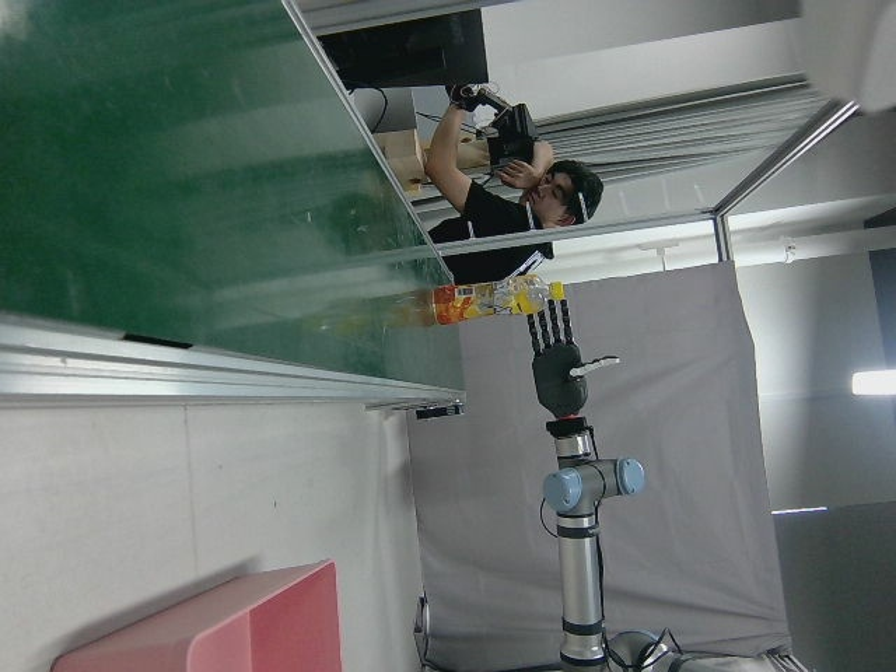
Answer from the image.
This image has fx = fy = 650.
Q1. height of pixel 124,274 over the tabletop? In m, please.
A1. 0.000 m

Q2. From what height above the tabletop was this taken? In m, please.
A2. 0.125 m

